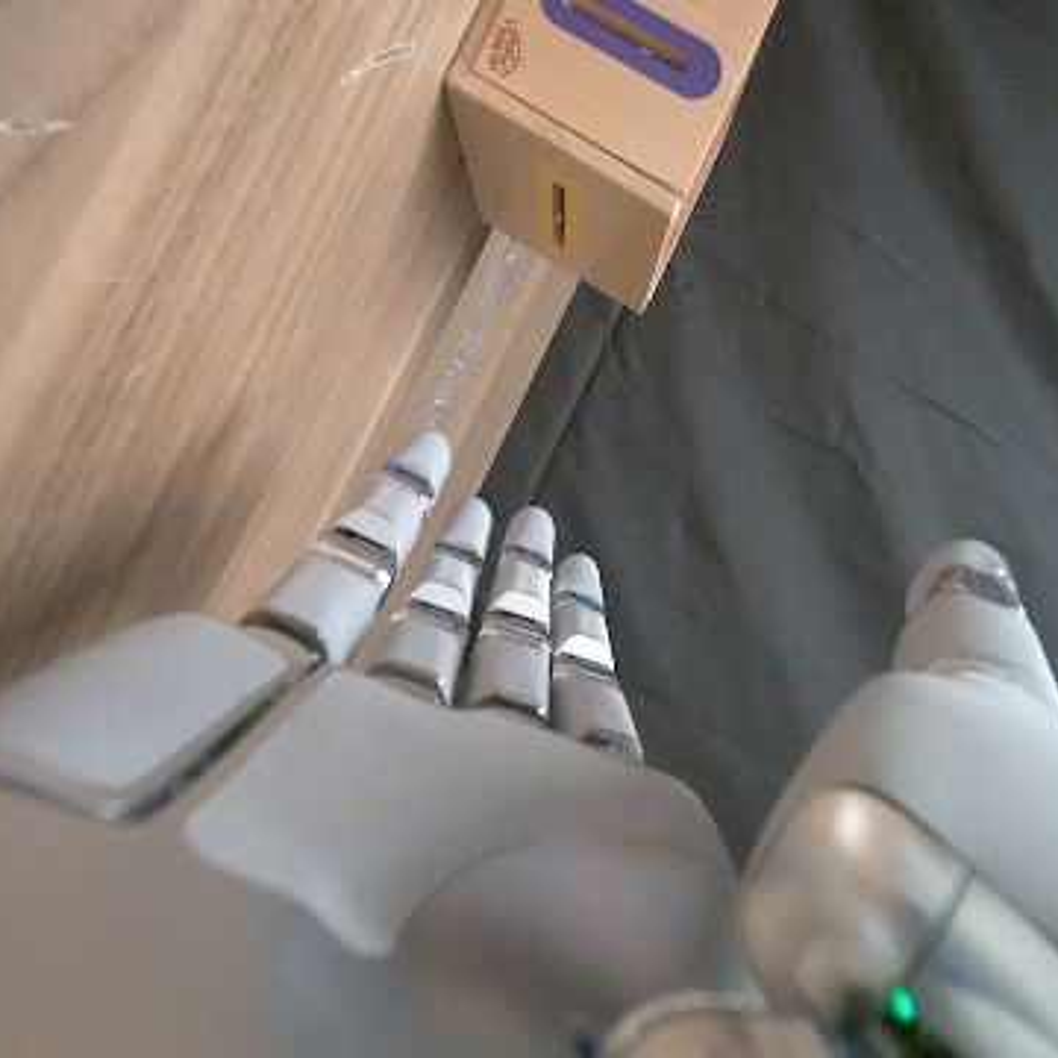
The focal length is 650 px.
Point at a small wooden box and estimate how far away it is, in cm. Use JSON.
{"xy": [601, 110], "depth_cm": 22.6}
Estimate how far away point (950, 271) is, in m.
0.693
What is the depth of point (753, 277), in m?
0.675
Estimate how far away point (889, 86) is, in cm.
69.5
